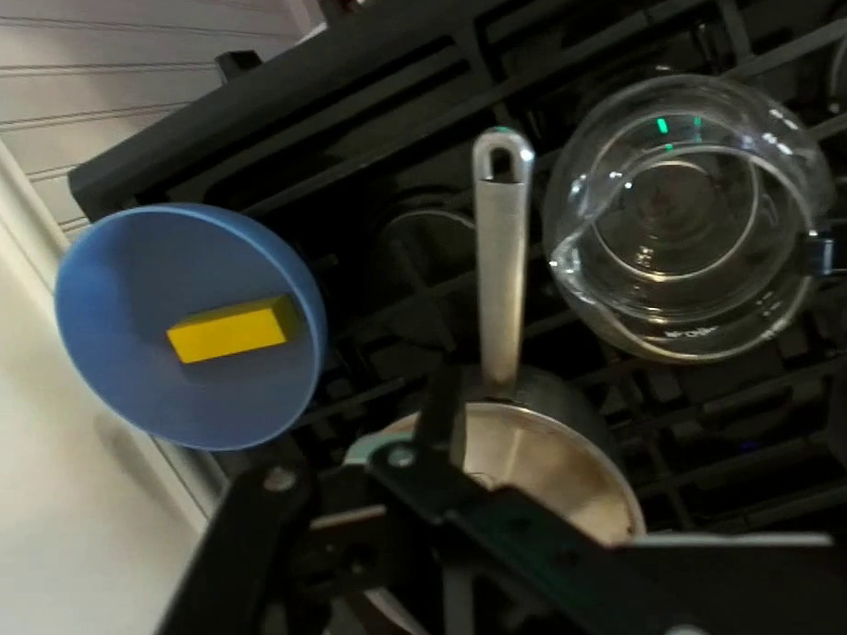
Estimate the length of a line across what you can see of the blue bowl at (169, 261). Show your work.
True span: about 17.6 cm
Opposite edges: (58, 326), (325, 326)
Span in the image = 325 - 58 = 267 px
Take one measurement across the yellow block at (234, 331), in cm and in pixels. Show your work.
True span: about 3.2 cm
Opposite edges: (229, 306), (239, 352)
Span in the image = sqrt((239 - 229)^2 + (352 - 306)^2) = 47 px
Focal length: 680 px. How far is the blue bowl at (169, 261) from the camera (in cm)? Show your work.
Distance from the camera = focal length * true span / span in the image = 680 * 17.6 / 267 = 44.8 cm
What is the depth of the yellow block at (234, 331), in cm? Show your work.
Distance from the camera = focal length * true span / span in the image = 680 * 3.2 / 47 = 46.3 cm
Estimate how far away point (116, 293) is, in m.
0.463
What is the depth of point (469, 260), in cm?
49.9
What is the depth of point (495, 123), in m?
0.445
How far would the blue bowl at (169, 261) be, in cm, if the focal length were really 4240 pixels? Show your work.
Distance from the camera = focal length * true span / span in the image = 4240 * 17.6 / 267 = 279.5 cm
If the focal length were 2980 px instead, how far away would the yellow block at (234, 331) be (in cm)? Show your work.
Distance from the camera = focal length * true span / span in the image = 2980 * 3.2 / 47 = 202.9 cm
